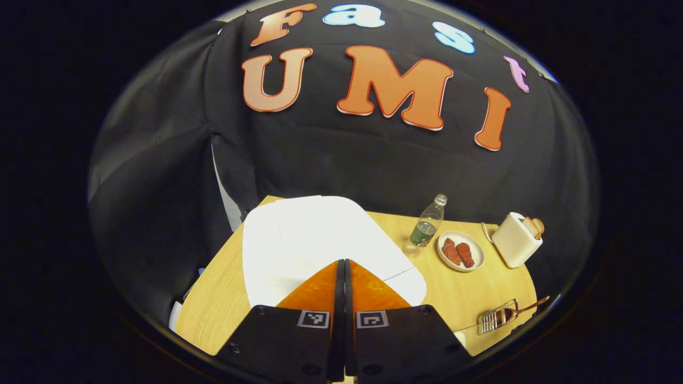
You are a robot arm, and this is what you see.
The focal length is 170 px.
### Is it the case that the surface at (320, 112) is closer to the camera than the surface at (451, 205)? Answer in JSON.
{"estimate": true}

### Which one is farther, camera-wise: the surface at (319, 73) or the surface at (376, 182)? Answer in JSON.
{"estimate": "surface at (376, 182)"}

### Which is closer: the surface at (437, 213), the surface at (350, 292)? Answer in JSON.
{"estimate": "surface at (350, 292)"}

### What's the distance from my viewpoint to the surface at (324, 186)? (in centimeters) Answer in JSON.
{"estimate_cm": 66.7}

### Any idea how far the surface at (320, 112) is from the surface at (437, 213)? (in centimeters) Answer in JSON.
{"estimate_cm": 49.0}

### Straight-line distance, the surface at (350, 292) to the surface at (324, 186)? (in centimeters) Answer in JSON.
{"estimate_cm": 58.9}

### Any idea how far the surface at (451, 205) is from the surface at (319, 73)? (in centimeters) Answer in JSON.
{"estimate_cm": 75.7}

